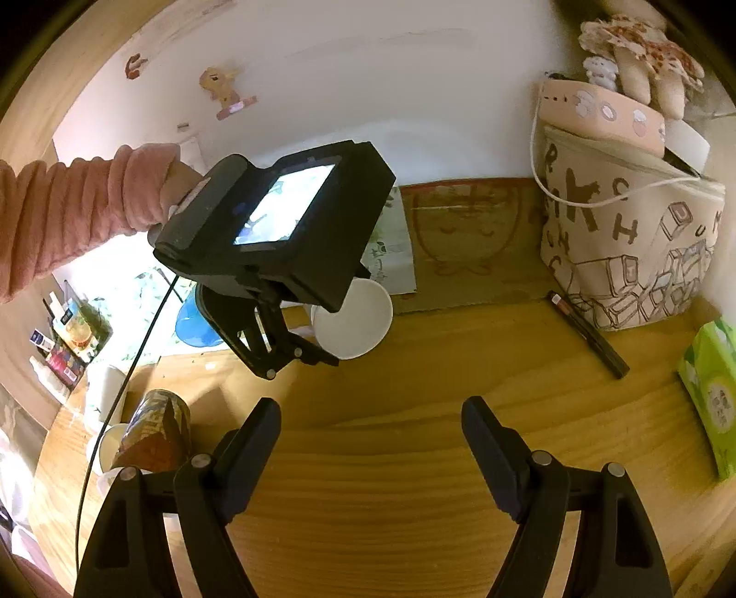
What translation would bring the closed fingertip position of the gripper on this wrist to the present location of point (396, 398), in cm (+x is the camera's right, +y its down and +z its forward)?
(1.8, 2.2, 9.2)

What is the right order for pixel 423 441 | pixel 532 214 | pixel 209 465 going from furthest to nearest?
pixel 532 214, pixel 423 441, pixel 209 465

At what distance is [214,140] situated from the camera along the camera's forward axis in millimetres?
229

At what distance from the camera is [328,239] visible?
122 mm

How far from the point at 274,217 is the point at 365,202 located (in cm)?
4.7

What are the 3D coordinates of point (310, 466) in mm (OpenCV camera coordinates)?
(-47, 107, 192)

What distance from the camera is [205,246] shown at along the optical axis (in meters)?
0.142

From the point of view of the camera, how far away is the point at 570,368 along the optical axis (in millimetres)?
196

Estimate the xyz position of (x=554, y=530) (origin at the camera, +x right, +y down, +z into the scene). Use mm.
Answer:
(43, 48, 43)

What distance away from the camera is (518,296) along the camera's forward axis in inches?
10.52

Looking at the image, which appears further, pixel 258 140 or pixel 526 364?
pixel 258 140

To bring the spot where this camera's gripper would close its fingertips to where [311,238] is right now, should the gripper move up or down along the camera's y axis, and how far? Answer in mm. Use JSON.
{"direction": "up", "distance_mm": 74}

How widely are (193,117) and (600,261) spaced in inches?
16.95

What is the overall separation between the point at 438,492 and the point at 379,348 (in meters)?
0.140

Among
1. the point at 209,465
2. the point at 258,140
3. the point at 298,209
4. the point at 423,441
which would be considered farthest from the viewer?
the point at 258,140

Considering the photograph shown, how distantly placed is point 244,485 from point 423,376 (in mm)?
177

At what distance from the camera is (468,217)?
0.957 ft

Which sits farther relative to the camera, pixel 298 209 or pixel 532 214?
pixel 532 214

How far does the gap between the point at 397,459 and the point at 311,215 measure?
0.539 feet

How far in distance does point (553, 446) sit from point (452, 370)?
10.5cm

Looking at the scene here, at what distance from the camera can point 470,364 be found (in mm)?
228

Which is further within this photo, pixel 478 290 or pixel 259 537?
pixel 478 290

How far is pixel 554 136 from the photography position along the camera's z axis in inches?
6.91

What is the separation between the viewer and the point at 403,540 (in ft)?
0.462

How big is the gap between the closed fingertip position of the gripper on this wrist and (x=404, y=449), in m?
0.082

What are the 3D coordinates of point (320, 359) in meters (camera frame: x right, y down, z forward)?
(-0.043, 0.028, 0.232)

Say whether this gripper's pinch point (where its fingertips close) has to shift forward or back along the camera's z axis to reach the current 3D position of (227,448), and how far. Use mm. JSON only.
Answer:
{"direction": "back", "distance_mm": 52}
